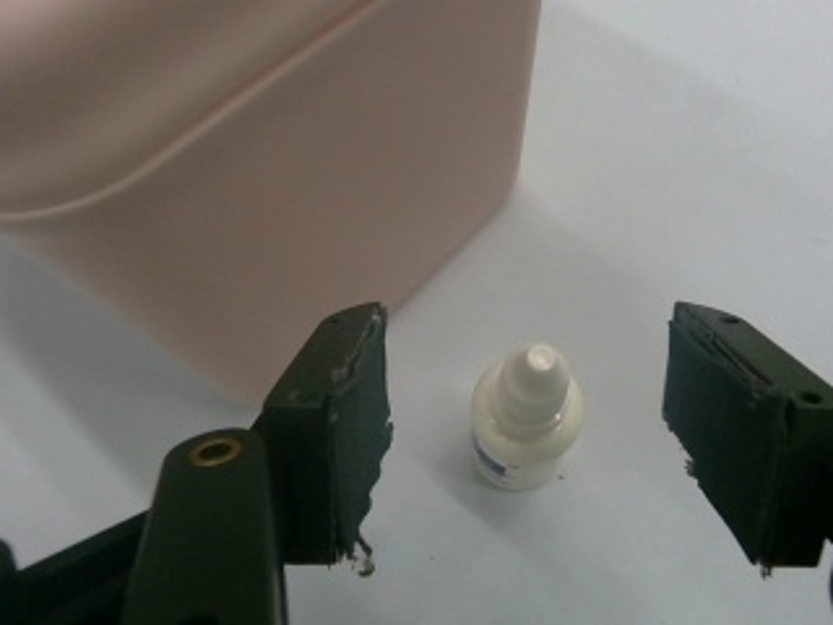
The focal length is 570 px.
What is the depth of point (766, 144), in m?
0.261
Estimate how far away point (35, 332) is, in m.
0.219
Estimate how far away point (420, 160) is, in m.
0.165
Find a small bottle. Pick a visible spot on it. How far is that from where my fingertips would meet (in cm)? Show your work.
Where the fingertips would meet: pixel (522, 344), depth ~ 11.2 cm
Small bottle: pixel (527, 397), depth ~ 13.0 cm
Forward = object depth - fingertip depth = 13.0 - 11.2 = 1.8 cm
Right of the fingertips ~ 0.2 cm
Down from the fingertips ~ 1.3 cm
Distance = sqrt(forward**2 + right**2 + down**2) = sqrt(1.8**2 + 0.2**2 + 1.3**2) = 2.2 cm
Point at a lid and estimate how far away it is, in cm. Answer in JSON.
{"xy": [79, 84], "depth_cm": 8.1}
